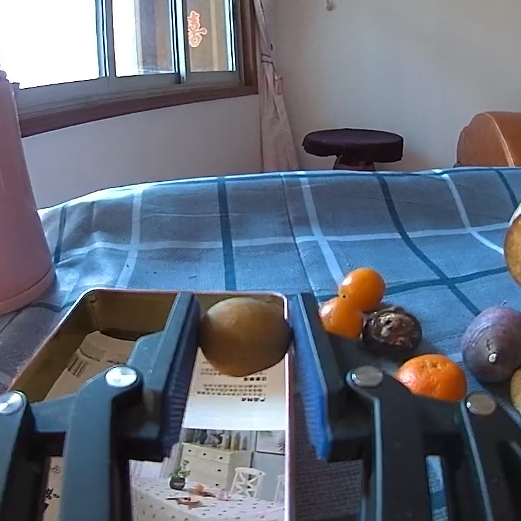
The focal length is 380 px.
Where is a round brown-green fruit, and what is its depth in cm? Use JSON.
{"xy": [243, 337], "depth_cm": 10.6}
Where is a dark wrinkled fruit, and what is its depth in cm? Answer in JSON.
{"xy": [389, 331], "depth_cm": 24.3}
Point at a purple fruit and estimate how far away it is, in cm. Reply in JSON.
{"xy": [495, 343], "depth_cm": 18.7}
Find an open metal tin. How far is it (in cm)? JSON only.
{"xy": [119, 309], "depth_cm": 27.2}
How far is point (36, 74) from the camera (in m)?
1.133
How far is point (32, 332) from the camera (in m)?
0.278
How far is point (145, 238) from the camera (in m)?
0.420
